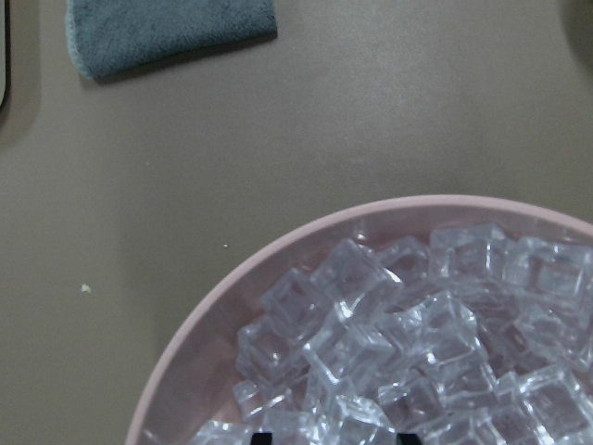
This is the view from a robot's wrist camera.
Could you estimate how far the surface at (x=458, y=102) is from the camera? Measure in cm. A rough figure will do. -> 24
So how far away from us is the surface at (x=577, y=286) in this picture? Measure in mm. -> 139
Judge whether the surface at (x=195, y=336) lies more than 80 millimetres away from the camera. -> yes
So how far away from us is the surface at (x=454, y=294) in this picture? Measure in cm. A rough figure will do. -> 16
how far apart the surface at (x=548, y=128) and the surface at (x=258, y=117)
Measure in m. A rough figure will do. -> 0.16
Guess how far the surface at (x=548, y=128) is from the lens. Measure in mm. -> 229
